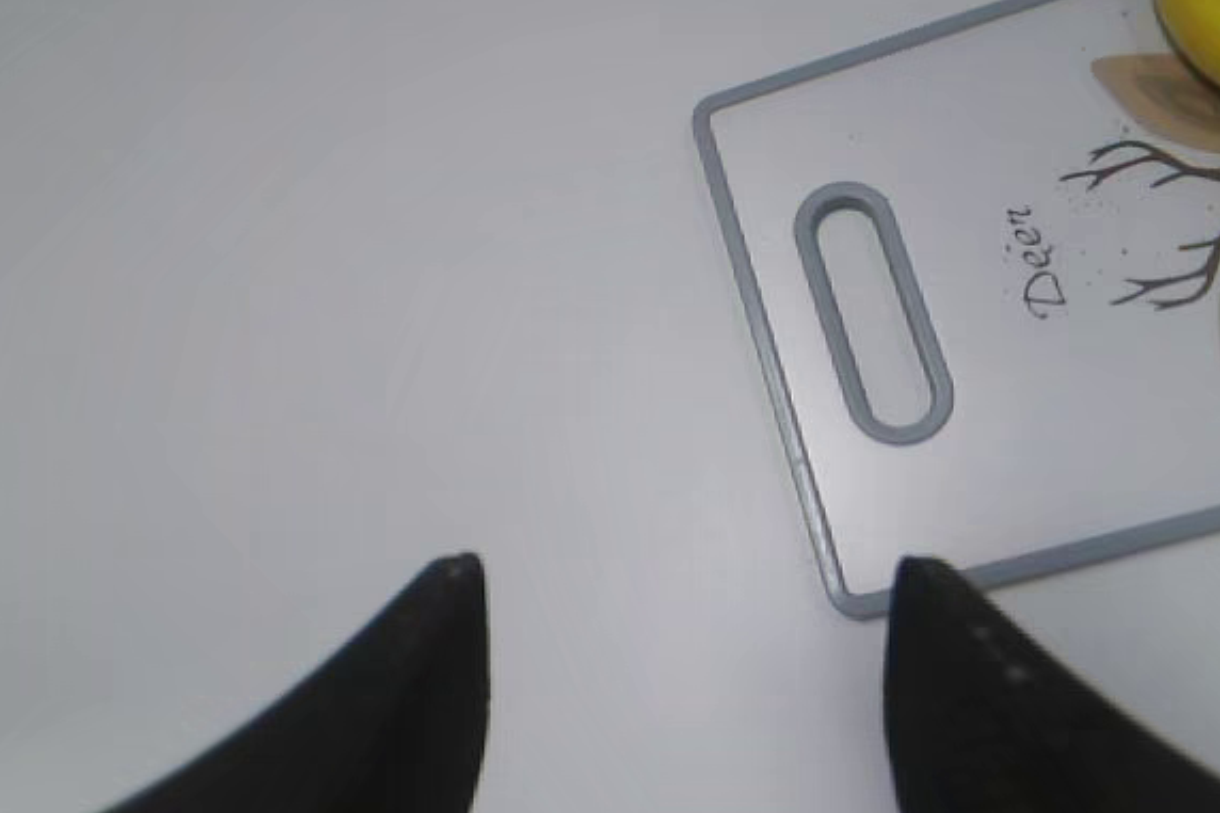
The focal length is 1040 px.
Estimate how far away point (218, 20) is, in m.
0.52
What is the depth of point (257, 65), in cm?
50.6
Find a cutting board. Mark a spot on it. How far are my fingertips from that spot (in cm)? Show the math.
Where the fingertips would meet: pixel (683, 638), depth ~ 12.0 cm
Cutting board: pixel (1035, 265), depth ~ 40.3 cm
Forward = object depth - fingertip depth = 40.3 - 12.0 = 28.3 cm
Right of the fingertips ~ 14.0 cm
Down from the fingertips ~ -6.7 cm
Total distance = sqrt(forward**2 + right**2 + down**2) = sqrt(28.3**2 + 14.0**2 + (-6.7)**2) = 32.3 cm
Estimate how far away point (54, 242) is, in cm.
50.3
